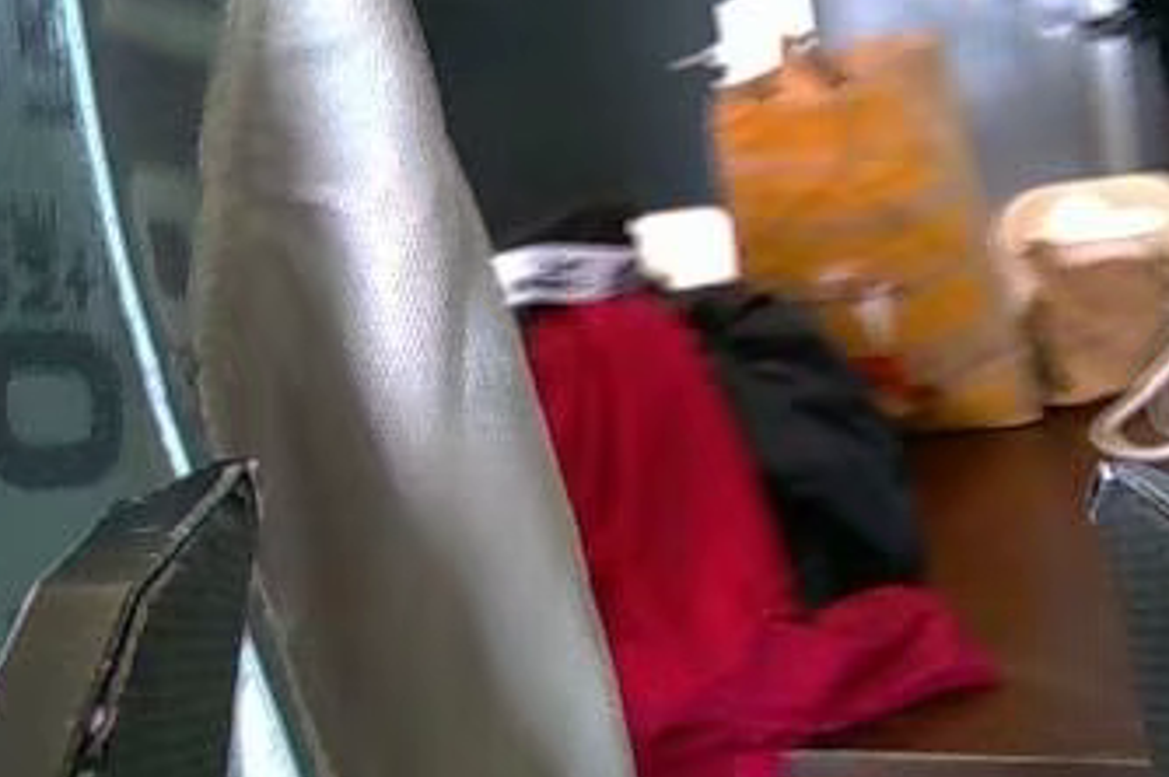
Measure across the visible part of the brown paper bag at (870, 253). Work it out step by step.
Physical span: about 26.4 cm
Endpoints: (813, 44), (918, 426)
Span in pixels = sqrt((918 - 813)^2 + (426 - 44)^2) = 396 px
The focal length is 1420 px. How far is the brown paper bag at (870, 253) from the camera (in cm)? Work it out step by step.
Depth = focal length * physical span / span in pixels = 1420 * 26.4 / 396 = 94.7 cm
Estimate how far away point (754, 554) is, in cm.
67.4
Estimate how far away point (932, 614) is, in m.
0.657
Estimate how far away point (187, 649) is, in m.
0.089
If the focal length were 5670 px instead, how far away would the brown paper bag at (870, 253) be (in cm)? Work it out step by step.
Depth = focal length * physical span / span in pixels = 5670 * 26.4 / 396 = 378.0 cm
